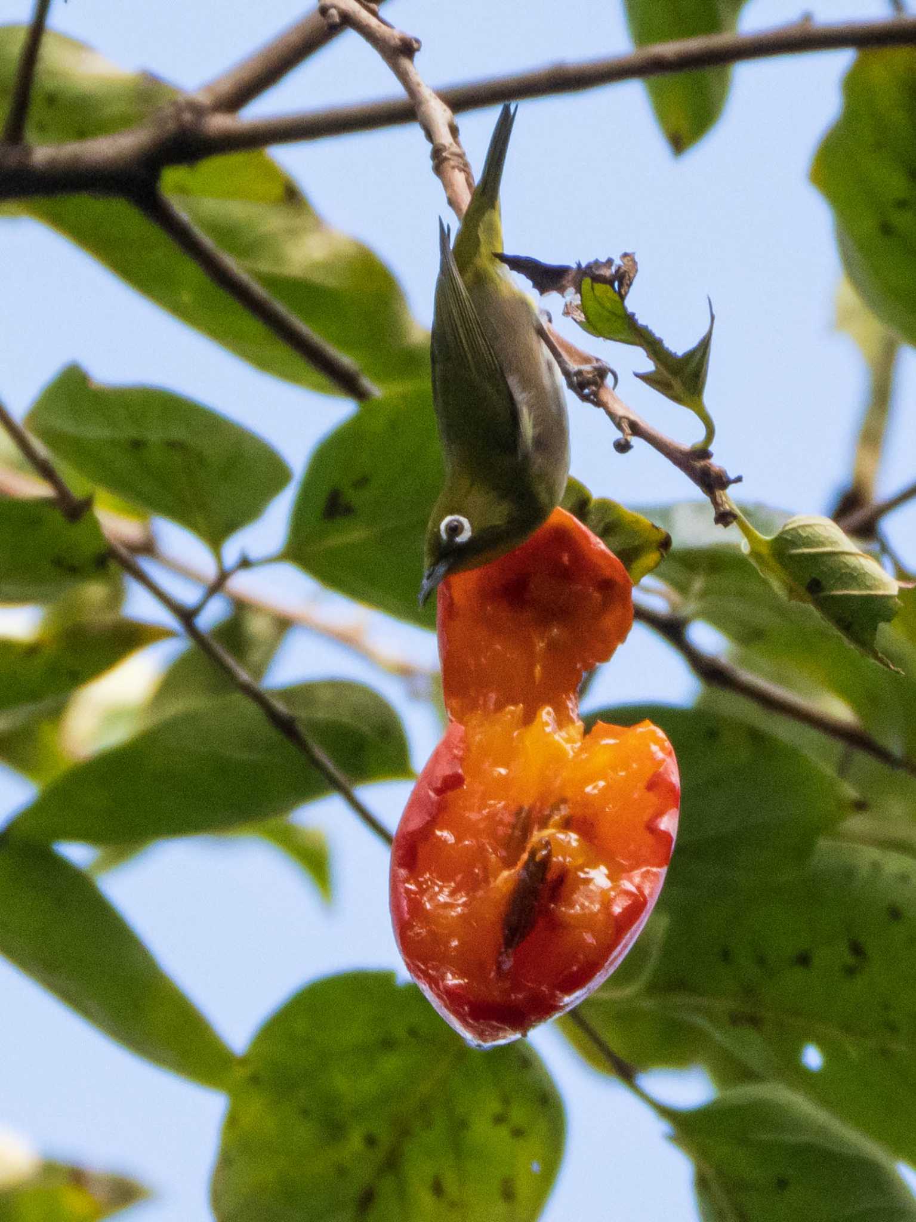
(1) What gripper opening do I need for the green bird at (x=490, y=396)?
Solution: 3 centimetres
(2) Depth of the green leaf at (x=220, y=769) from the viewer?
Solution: 58 centimetres
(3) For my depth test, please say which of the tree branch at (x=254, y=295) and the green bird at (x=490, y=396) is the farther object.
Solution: The tree branch
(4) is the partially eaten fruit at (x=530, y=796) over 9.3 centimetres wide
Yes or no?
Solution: No
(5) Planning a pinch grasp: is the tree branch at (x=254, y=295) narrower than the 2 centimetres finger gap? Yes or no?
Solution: Yes
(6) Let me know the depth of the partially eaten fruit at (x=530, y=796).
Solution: 46 centimetres
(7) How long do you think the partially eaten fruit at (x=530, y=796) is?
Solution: 10 centimetres
